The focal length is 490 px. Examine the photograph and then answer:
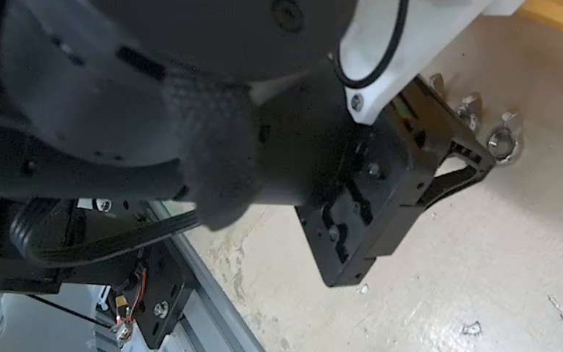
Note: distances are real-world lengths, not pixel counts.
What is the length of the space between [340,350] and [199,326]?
16.0 cm

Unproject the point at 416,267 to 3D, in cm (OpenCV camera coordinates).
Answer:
(8.2, 5.1, 28.9)

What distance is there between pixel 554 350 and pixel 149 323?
36.3 cm

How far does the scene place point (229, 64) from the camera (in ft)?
0.269

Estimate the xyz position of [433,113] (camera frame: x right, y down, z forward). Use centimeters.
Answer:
(6.1, -2.3, 18.8)

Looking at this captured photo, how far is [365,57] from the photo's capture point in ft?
0.552

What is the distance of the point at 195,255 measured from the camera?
476 mm

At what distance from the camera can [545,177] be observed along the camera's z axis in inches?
9.27

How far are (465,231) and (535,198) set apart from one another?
4.4 cm

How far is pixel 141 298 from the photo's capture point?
506 millimetres

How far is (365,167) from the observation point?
18.1cm

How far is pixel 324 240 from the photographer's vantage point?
194 mm

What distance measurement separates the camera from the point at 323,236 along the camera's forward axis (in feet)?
0.637

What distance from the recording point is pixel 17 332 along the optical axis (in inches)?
29.33

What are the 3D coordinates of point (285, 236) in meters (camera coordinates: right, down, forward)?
(0.007, 0.041, 0.388)
